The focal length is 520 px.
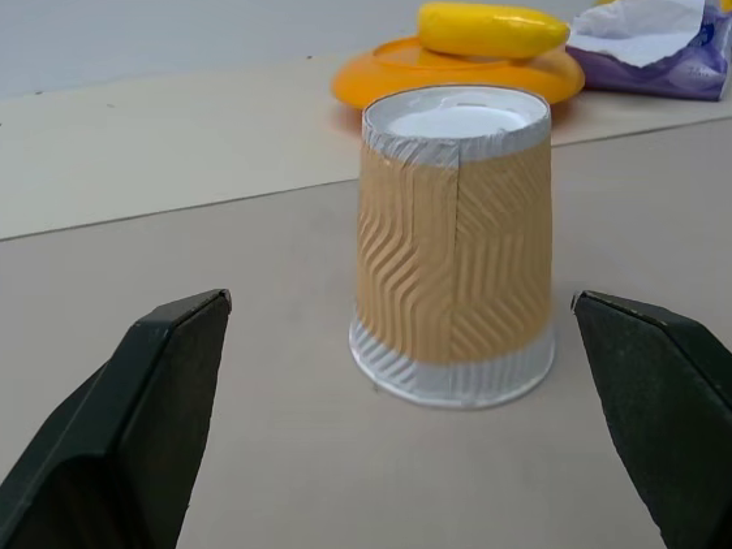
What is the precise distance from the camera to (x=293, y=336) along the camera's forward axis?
0.194 metres

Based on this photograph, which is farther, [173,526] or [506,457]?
[506,457]

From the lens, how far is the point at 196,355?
8.1 centimetres

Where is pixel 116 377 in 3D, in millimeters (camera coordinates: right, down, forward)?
(-32, 14, 66)

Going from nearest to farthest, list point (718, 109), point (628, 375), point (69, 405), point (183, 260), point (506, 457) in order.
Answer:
1. point (69, 405)
2. point (628, 375)
3. point (506, 457)
4. point (183, 260)
5. point (718, 109)

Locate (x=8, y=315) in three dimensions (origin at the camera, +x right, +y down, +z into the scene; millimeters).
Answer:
(-159, 18, 222)

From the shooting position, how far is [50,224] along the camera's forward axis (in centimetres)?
29.9

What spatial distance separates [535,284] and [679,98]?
0.337 meters

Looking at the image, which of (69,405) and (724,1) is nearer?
(69,405)

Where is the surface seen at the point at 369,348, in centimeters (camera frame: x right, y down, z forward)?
(0.1, 2.6, 17.8)

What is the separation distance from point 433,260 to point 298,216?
0.143m

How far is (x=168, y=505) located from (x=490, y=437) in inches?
3.97

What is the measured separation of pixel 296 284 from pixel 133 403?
162 mm

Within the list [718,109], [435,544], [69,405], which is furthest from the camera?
[718,109]

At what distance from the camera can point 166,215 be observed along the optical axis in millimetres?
295

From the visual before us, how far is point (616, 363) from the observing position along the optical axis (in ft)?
0.290

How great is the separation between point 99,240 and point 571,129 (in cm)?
31.2

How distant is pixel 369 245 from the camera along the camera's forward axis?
0.538 ft

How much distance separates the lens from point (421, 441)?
0.148 m

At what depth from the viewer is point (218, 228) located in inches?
10.90

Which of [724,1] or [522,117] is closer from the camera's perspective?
[522,117]

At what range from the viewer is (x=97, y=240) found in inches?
10.90

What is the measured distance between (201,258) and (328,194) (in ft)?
0.283
